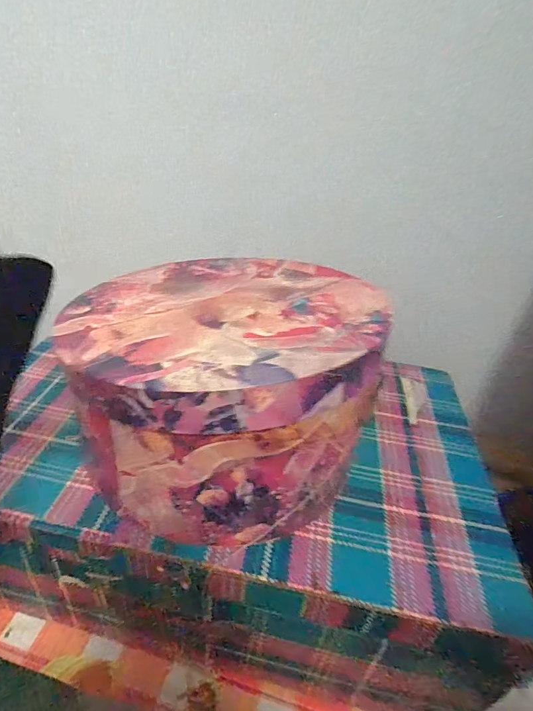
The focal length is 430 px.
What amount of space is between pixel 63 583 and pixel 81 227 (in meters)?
0.747

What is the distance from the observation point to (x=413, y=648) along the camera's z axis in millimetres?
370

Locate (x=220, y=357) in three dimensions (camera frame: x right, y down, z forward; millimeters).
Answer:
(-37, 3, 337)

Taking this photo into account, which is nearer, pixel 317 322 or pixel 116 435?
pixel 116 435

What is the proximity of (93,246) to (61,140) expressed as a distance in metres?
0.207

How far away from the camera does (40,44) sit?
79.1 centimetres

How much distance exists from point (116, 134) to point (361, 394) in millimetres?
790

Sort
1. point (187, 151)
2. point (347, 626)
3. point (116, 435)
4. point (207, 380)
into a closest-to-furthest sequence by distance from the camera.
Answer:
point (207, 380), point (116, 435), point (347, 626), point (187, 151)

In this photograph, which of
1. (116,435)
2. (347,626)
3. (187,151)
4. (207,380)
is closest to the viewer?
(207,380)

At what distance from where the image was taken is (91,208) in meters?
0.912

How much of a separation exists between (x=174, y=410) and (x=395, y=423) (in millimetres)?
363

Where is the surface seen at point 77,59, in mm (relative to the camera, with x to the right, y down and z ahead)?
(-355, -546, 814)

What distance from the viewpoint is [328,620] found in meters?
0.369

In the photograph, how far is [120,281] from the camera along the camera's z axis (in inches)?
19.66

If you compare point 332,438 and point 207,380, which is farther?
point 332,438

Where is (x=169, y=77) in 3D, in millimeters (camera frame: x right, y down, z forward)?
(-188, -519, 841)

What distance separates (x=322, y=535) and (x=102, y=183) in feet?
2.705

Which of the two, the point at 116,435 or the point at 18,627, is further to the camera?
the point at 18,627

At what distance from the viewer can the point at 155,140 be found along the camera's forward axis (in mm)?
872

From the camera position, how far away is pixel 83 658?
1.477 ft

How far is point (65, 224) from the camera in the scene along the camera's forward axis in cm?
91.5

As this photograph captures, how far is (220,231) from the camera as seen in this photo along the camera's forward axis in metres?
0.910

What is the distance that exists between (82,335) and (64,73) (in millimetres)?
705
